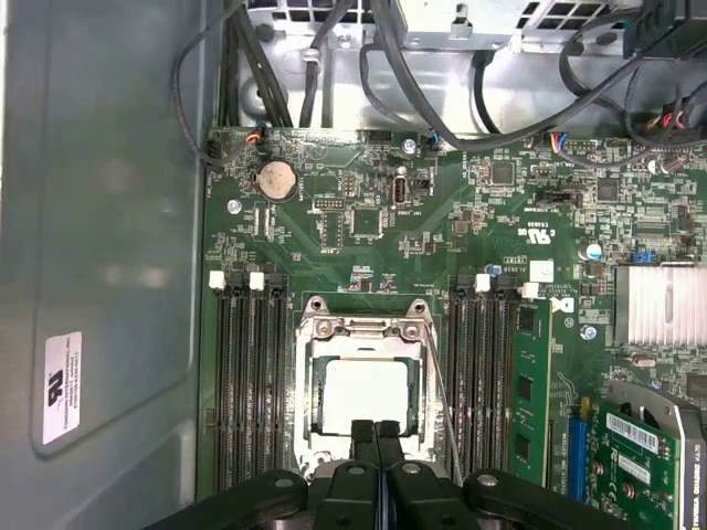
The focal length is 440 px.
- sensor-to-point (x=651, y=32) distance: 18.0 centimeters.
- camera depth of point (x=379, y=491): 11.0 centimeters.
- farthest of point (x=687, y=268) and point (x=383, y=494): Point (x=687, y=268).
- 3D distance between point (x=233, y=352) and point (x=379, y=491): 14.6 centimeters.
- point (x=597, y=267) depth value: 23.4 centimeters.
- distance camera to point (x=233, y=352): 23.7 centimeters.
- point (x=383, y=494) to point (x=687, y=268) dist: 21.6 centimeters.
